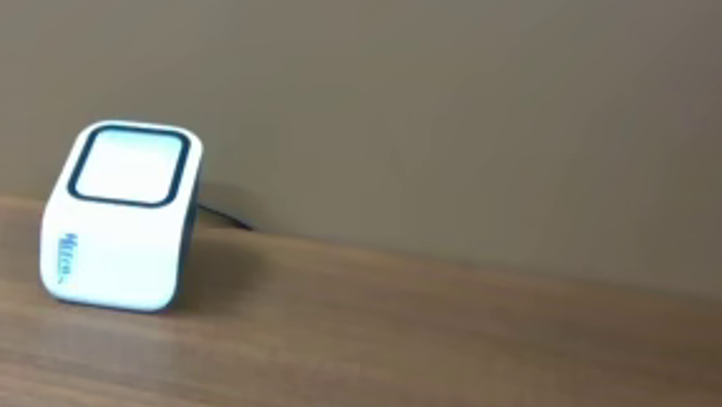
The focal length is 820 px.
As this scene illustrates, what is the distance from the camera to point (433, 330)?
0.543 meters

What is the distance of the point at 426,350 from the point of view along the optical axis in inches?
20.39

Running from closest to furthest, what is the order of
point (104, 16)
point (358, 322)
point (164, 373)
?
point (164, 373)
point (358, 322)
point (104, 16)

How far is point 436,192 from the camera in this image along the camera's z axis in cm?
63.0

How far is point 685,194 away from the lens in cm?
62.2

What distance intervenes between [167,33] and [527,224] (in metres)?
0.300

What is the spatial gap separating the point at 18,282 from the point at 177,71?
19.8 centimetres

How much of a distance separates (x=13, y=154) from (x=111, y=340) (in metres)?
0.247

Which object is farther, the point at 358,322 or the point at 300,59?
the point at 300,59

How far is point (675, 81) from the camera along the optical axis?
593 mm

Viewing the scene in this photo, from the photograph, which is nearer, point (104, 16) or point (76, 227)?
point (76, 227)

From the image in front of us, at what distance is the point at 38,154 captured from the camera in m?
0.633

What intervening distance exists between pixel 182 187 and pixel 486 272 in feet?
0.806

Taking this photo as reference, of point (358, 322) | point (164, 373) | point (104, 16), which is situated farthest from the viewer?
point (104, 16)

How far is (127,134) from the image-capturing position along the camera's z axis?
55.2 cm

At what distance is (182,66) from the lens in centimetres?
60.2

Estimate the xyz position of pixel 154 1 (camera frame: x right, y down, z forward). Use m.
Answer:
(-0.150, -0.148, 0.584)

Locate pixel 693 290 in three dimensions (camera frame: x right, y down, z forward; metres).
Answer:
(0.234, 0.064, 0.648)

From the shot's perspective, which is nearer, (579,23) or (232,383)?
(232,383)

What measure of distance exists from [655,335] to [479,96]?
0.197 meters

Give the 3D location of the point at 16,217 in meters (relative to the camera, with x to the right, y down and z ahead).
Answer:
(-0.270, 0.010, 0.605)

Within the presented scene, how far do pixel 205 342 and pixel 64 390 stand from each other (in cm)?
9.6

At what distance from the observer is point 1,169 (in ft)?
2.096
